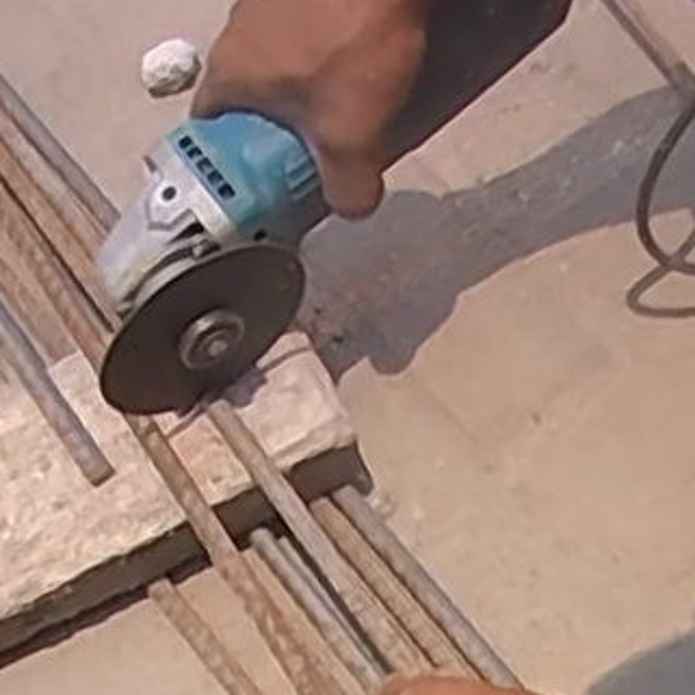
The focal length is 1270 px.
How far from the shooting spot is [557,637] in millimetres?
599

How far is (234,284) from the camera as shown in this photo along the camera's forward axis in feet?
1.700

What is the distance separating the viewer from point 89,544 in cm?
56.2

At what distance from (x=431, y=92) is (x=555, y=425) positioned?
19.5 centimetres

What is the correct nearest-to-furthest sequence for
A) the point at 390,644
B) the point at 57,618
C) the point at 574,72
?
the point at 390,644, the point at 57,618, the point at 574,72

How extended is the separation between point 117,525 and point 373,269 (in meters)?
0.208

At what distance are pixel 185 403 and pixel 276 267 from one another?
3.35 inches

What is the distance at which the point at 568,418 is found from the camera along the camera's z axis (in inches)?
25.34

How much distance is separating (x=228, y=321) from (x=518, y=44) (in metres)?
0.177

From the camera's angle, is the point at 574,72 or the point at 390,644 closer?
the point at 390,644

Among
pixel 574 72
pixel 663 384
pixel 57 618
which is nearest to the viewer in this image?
pixel 57 618

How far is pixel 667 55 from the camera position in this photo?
0.761 m

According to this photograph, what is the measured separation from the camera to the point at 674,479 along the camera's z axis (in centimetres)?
62.9

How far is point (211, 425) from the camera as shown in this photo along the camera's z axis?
575mm

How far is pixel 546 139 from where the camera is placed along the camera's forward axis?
743 mm

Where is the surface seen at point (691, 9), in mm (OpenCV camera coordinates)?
(213, -209, 775)

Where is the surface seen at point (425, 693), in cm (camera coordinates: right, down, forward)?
(3.1, 13.5, 49.1)

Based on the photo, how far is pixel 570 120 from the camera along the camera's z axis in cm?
74.7

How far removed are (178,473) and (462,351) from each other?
18.5 cm

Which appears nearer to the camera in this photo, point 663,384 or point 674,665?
point 674,665

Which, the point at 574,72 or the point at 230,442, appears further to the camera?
the point at 574,72

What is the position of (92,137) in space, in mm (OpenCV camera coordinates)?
(-150, -124, 753)

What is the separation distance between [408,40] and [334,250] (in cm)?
21.1
